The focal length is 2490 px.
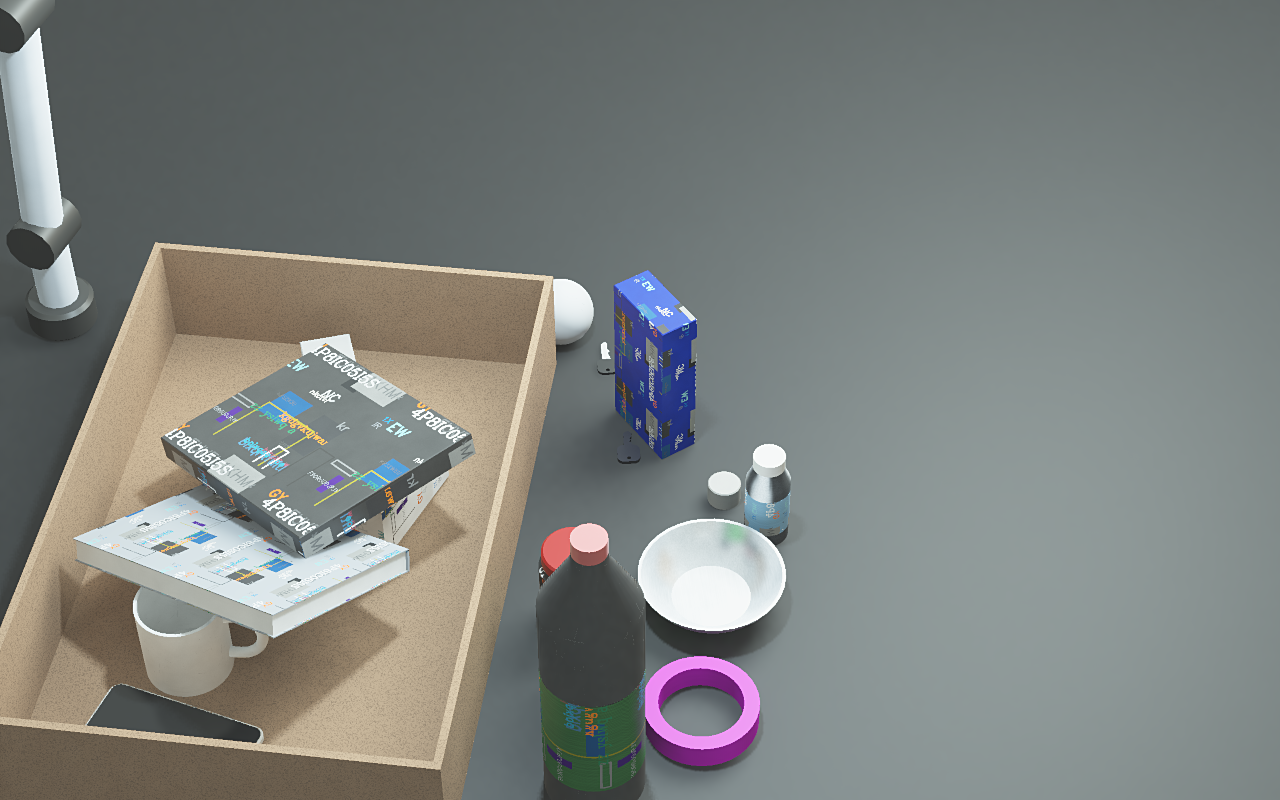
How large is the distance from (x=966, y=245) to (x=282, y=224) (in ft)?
2.403

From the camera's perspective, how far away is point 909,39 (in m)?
2.909

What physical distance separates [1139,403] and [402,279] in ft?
2.436

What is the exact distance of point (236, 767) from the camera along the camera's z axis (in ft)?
6.736

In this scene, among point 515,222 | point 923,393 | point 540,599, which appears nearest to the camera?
point 540,599

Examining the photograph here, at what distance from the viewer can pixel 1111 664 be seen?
224.8 cm

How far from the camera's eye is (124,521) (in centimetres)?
225.7

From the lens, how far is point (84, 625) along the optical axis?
7.477 ft

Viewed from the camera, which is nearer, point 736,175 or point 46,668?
point 46,668

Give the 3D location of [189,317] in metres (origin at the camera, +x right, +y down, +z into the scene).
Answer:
(-0.458, -0.084, 2.535)

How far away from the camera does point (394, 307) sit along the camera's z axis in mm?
2487

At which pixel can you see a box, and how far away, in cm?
[655,364], 235.1 cm

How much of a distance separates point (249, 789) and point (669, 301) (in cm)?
60.9

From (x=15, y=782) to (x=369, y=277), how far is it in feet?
2.051

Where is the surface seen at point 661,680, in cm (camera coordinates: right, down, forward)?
(1.9, 24.8, 220.6)

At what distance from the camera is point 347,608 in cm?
229.3

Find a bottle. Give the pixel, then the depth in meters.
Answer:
[592,674], 1.990 meters

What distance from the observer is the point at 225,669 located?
222.7 centimetres

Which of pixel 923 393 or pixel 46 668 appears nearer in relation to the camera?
pixel 46 668
